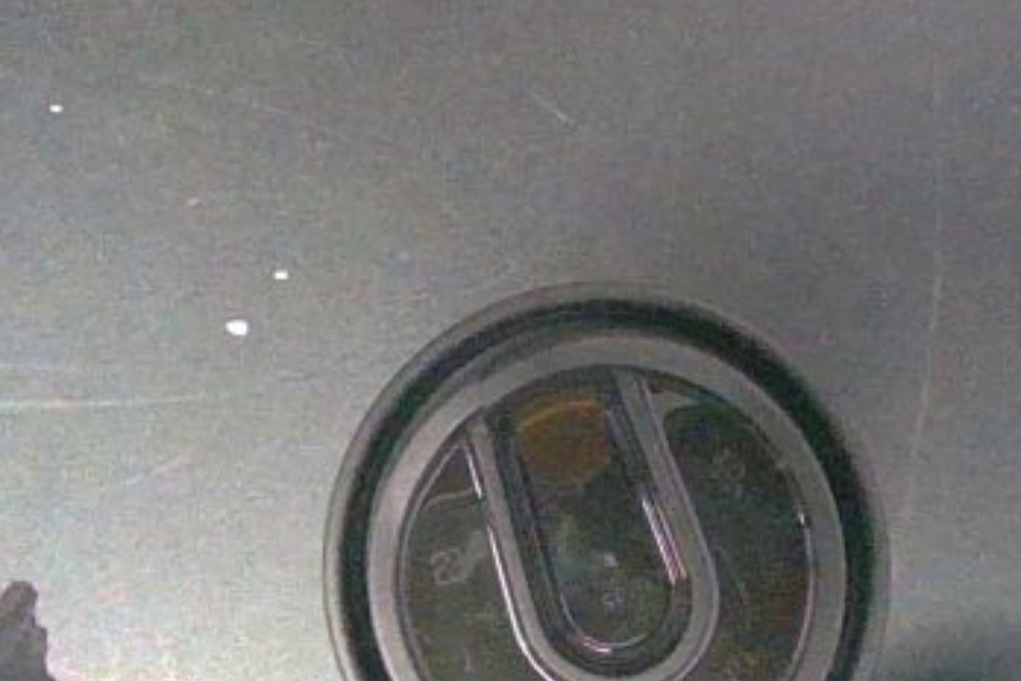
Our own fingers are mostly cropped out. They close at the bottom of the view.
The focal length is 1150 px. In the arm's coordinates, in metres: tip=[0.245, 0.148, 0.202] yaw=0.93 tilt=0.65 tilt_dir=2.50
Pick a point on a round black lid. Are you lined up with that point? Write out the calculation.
Round black lid: pixel (605, 544)
Going straight down, the gripper lands at: (573, 581)
Error right in the image: about 0.005 m
Error up in the image: about 0.005 m
Image right, in the arm's axes = (cos(yaw), sin(yaw)) = (cos(0.93), sin(0.93)) = (0.598, 0.802)
Image up, in the arm's axes = (-sin(yaw), cos(yaw)) = (-0.802, 0.598)
Move = error right * image right + error up * image up = 0.005 * (0.598, 0.802) + 0.005 * (-0.802, 0.598) = (-0.001, 0.007) m
Goal = tip + move = (0.245, 0.148) + (-0.001, 0.007) = (0.244, 0.155) m
Length of the move = sqrt((-0.001)^2 + 0.007^2) = 0.007 m
Lined up (within 0.02 m)? 0.007 < 0.02, so yes
